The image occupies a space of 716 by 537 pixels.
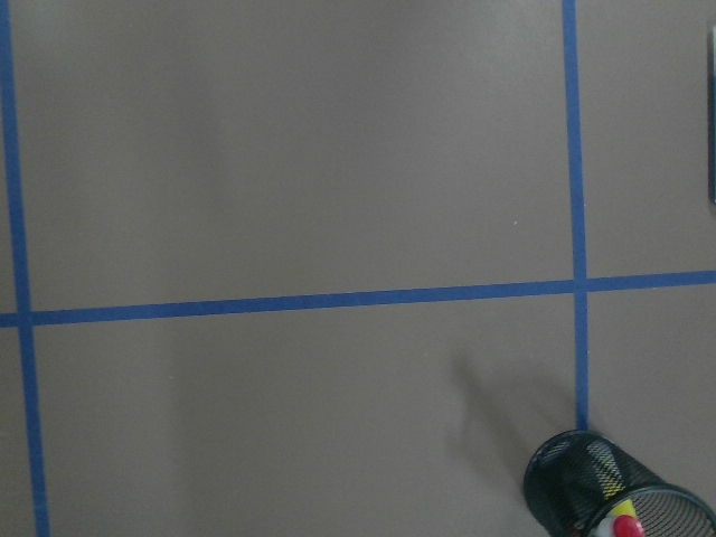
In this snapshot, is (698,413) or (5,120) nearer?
(5,120)

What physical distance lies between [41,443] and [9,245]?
14.3 centimetres

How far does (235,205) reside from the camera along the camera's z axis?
0.37 meters

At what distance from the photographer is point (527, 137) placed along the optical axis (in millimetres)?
377

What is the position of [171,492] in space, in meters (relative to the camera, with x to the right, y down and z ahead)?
(-0.136, 0.162, 0.379)

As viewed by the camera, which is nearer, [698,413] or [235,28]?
[235,28]

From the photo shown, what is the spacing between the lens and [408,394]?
0.38 m

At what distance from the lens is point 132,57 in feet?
1.18

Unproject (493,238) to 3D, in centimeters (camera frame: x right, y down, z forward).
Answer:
(9.9, -2.3, 38.1)

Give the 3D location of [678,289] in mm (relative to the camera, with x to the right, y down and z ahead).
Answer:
(242, 14, 391)

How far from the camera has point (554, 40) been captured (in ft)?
1.23

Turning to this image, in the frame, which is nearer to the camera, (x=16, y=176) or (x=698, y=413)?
(x=16, y=176)

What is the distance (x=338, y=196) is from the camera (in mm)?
373

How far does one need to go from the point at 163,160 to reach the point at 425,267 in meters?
0.20

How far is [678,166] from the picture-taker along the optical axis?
38.5cm

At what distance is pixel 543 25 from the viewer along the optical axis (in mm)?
373

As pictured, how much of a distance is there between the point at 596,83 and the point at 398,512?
349mm

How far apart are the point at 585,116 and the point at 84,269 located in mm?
376

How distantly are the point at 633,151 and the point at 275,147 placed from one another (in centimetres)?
26.2

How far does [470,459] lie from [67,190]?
34.9 cm

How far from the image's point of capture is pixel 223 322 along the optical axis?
0.37 m
